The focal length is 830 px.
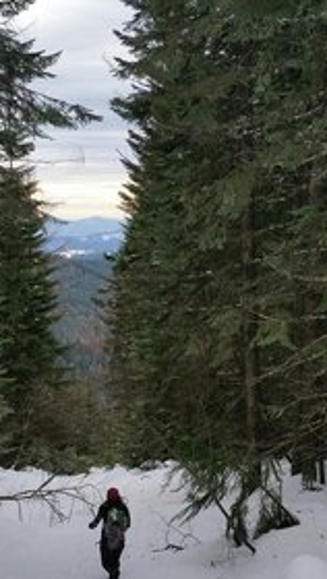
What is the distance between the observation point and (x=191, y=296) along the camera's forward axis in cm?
1590

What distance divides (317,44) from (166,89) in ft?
18.0

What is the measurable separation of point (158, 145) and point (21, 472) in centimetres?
1544

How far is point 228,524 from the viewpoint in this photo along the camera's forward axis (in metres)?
13.9

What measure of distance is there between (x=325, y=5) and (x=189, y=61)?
16.0 feet

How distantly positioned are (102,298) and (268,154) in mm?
32692

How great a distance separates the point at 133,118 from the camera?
19.9 metres

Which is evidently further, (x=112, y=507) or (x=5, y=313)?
(x=5, y=313)

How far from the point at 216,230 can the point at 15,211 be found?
3.38 metres

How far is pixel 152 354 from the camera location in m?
24.7

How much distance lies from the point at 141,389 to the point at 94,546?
446 inches

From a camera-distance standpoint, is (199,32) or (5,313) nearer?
(199,32)

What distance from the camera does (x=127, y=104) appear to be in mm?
19521

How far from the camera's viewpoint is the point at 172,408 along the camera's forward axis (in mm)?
20864

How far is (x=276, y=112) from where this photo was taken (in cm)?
1218

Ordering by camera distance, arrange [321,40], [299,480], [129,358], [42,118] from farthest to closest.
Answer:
1. [129,358]
2. [299,480]
3. [42,118]
4. [321,40]

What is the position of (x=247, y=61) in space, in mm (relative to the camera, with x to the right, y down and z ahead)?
(1464, -3978, 14908)

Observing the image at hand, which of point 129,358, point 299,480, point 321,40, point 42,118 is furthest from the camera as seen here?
point 129,358

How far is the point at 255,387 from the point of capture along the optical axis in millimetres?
14822

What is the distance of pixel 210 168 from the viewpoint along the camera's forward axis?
15.1 m

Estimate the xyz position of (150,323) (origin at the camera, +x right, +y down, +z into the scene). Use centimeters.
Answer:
(-38, 98, 2348)

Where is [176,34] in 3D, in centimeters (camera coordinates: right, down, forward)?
(24, -456, 1530)
